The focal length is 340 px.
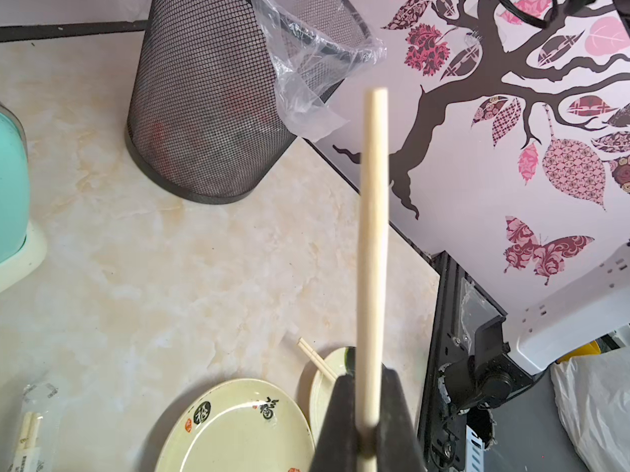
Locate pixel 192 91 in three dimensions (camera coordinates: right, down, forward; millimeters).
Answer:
(-124, -142, 359)

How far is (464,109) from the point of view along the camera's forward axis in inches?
24.18

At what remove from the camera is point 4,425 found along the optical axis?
0.943 ft

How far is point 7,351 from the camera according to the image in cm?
30.7

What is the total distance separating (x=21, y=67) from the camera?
1.423ft

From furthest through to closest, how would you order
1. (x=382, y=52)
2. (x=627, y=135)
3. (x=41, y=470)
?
(x=627, y=135), (x=382, y=52), (x=41, y=470)

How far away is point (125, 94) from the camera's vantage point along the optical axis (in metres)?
0.498

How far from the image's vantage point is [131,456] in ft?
1.031

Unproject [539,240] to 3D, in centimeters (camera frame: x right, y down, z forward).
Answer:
(49.7, 0.9, 68.4)

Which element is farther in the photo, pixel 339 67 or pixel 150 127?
pixel 150 127

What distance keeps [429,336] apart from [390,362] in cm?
12.5

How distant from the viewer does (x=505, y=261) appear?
74.4cm

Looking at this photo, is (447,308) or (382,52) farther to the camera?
(447,308)

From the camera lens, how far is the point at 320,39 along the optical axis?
0.956 feet

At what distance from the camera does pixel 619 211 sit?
590mm

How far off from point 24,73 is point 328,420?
21.15 inches

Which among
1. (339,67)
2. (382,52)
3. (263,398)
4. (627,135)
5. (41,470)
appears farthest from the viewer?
(627,135)

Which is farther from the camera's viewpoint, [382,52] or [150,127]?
[150,127]

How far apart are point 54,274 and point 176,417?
0.167 metres

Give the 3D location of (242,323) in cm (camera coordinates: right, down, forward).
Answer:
(-8.2, 9.4, 42.3)

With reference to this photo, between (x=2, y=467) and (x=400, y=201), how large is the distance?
69.0 cm

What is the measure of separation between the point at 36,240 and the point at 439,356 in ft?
1.801

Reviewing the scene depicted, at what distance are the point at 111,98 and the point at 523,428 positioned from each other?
2.792ft
